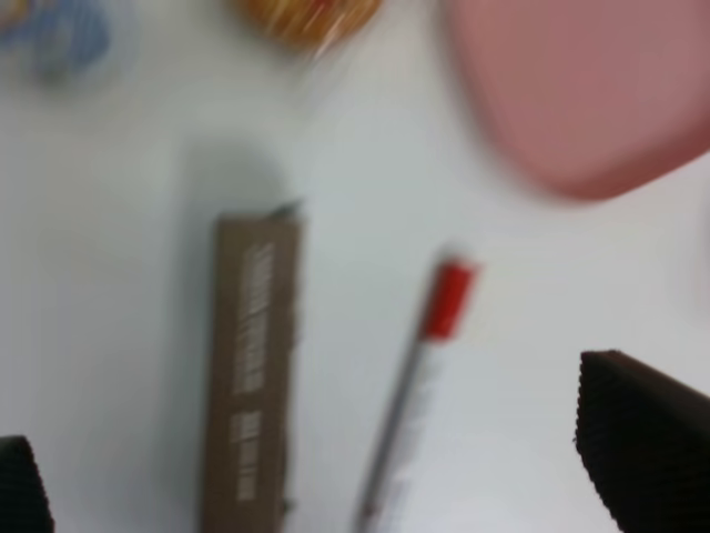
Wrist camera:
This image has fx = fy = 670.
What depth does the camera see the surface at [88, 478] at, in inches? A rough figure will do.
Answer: 12 in
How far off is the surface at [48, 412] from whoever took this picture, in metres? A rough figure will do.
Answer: 0.29 m
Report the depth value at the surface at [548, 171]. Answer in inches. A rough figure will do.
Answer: 12 in
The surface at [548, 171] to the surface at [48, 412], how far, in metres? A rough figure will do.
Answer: 0.24 m
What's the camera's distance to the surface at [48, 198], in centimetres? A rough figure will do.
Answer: 28 cm
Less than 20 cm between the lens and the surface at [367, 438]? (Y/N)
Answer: N
